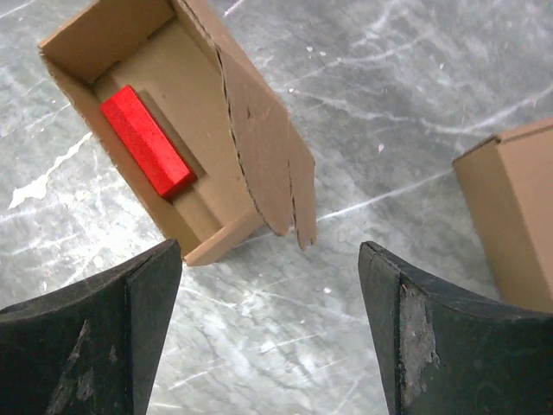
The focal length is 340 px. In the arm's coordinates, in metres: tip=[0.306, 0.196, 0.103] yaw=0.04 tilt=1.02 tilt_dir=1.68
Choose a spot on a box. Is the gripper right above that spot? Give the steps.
Box: at (505, 173)
Going straight down, the gripper lands at: (293, 245)
Offset right in the image ~ 0.117 m
Offset up in the image ~ 0.036 m
Image right, in the arm's axes = (cos(yaw), sin(yaw)) = (cos(0.04), sin(0.04)) = (0.999, 0.040)
Image up, in the arm's axes = (-sin(yaw), cos(yaw)) = (-0.040, 0.999)
Move = offset right * image right + offset up * image up = 0.117 * (0.999, 0.040) + 0.036 * (-0.040, 0.999) = (0.115, 0.041) m
Target = tip + move = (0.306, 0.196) + (0.115, 0.041) = (0.421, 0.237) m
Length of the move = sqrt(0.115**2 + 0.041**2) = 0.122 m
Lined up (within 0.02 m)? 0.122 >= 0.02, so no
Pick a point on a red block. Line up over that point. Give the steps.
Red block: at (169, 175)
Going straight down, the gripper lands at: (293, 245)
Offset right in the image ~ -0.086 m
Offset up in the image ~ 0.049 m
Image right, in the arm's axes = (cos(yaw), sin(yaw)) = (cos(0.04), sin(0.04)) = (0.999, 0.040)
Image up, in the arm's axes = (-sin(yaw), cos(yaw)) = (-0.040, 0.999)
Move = offset right * image right + offset up * image up = -0.086 * (0.999, 0.040) + 0.049 * (-0.040, 0.999) = (-0.088, 0.046) m
Target = tip + move = (0.306, 0.196) + (-0.088, 0.046) = (0.218, 0.242) m
Length of the move = sqrt((-0.088)**2 + 0.046**2) = 0.099 m
Already lined up (within 0.02 m)? 0.099 >= 0.02, so no
